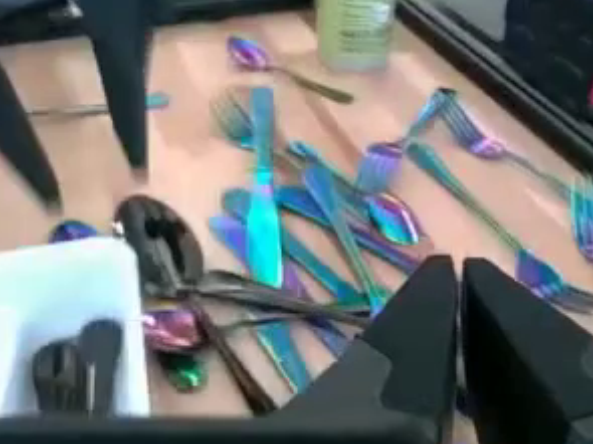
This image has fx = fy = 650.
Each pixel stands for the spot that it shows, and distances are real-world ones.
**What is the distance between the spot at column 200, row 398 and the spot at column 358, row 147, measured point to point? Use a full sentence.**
Taking depth into account, the spot at column 200, row 398 and the spot at column 358, row 147 are 23.1 centimetres apart.

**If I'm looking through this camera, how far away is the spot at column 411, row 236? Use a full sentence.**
The spot at column 411, row 236 sits 40.7 centimetres from the camera.

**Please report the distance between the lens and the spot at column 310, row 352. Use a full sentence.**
The estimated depth of the spot at column 310, row 352 from the camera is 34.3 centimetres.

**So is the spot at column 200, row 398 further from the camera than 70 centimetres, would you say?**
no

